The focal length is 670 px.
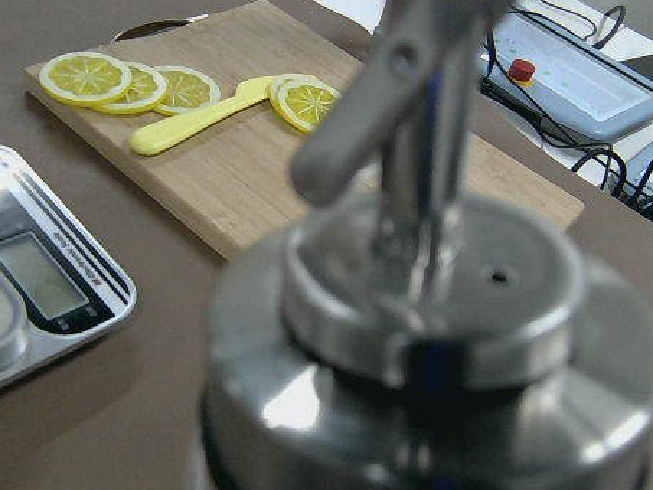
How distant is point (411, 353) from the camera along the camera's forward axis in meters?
0.139

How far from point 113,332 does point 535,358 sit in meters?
0.242

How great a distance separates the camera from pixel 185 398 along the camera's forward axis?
0.317m

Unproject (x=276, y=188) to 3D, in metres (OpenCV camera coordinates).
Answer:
(-0.032, -0.036, 0.415)

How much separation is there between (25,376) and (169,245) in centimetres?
10.9

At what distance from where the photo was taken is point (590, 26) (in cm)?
104.2

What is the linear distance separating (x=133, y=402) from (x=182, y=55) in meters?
0.282

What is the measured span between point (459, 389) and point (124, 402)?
21.0 centimetres

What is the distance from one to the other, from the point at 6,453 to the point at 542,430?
0.755 feet

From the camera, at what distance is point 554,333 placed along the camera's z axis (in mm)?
144

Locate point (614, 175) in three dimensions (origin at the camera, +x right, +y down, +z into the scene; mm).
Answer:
(303, -74, 703)

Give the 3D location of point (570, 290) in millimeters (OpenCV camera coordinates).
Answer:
(55, 10, 151)

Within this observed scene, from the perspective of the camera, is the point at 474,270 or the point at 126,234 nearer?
the point at 474,270

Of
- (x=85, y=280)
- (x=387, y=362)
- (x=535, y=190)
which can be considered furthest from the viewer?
(x=535, y=190)

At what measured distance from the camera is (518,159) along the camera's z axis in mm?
529

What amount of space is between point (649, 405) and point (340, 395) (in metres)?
0.072

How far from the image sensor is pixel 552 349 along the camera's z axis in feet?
0.479

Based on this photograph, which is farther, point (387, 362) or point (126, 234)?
point (126, 234)

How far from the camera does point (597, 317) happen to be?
17.0 centimetres

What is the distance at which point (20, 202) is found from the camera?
1.139ft

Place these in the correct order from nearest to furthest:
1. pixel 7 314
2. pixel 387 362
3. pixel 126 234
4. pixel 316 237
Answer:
pixel 387 362 → pixel 316 237 → pixel 7 314 → pixel 126 234

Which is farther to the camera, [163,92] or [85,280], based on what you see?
[163,92]

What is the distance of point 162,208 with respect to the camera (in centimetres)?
40.1
